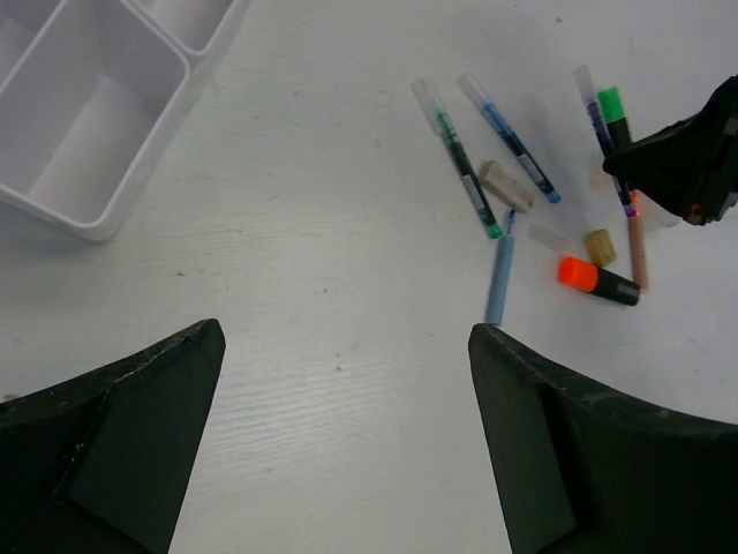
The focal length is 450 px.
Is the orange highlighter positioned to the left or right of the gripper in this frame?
right
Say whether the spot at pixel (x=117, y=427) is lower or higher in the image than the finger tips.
lower
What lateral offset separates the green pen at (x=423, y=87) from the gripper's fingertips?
5.4 centimeters to the right
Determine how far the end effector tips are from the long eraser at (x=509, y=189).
28.2 centimeters
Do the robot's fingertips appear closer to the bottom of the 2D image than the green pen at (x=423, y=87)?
yes
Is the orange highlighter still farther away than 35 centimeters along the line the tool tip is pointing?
no
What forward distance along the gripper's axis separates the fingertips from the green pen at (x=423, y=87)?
26.7 centimeters
